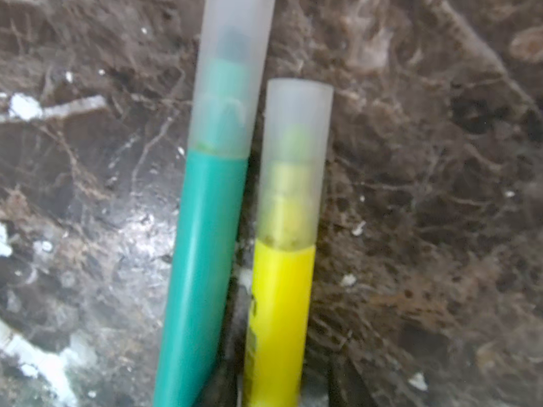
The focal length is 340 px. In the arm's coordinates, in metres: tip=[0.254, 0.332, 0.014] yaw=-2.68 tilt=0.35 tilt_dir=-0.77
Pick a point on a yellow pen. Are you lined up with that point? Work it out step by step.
Yellow pen: at (274, 325)
Going straight down, the gripper lands at: (283, 378)
Offset right in the picture: about 0.000 m
Offset up in the picture: about 0.021 m
Picture right, in the arm's axes = (cos(yaw), sin(yaw)) = (cos(-2.68), sin(-2.68)) = (-0.895, -0.445)
Picture up, in the arm's axes = (-sin(yaw), cos(yaw)) = (0.445, -0.895)
Move = offset right * picture right + offset up * picture up = 0.000 * (-0.895, -0.445) + 0.021 * (0.445, -0.895) = (0.009, -0.019) m
Goal = tip + move = (0.254, 0.332) + (0.009, -0.019) = (0.263, 0.313) m
Distance to move = sqrt(0.009^2 + (-0.019)^2) = 0.021 m
Lined up (within 0.02 m)? 0.021 >= 0.02, so no
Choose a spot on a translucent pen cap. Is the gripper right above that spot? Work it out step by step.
Translucent pen cap: at (237, 17)
Going straight down, the gripper lands at: (283, 378)
Offset right in the picture: about -0.010 m
Offset up in the picture: about 0.086 m
Picture right, in the arm's axes = (cos(yaw), sin(yaw)) = (cos(-2.68), sin(-2.68)) = (-0.895, -0.445)
Picture up, in the arm's axes = (-sin(yaw), cos(yaw)) = (0.445, -0.895)
Move = offset right * picture right + offset up * picture up = -0.010 * (-0.895, -0.445) + 0.086 * (0.445, -0.895) = (0.047, -0.073) m
Goal = tip + move = (0.254, 0.332) + (0.047, -0.073) = (0.301, 0.259) m
Distance to move = sqrt(0.047^2 + (-0.073)^2) = 0.087 m
Lined up (within 0.02 m)? 0.087 >= 0.02, so no
